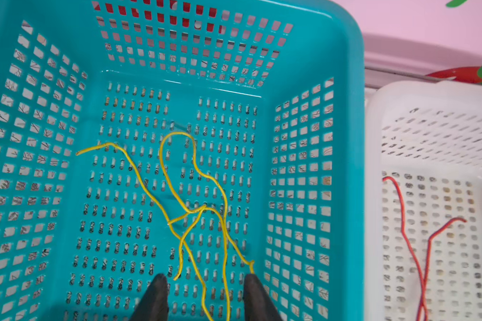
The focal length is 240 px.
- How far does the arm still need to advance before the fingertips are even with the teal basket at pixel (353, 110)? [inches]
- roughly 4 in
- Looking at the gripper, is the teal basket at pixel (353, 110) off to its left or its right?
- right
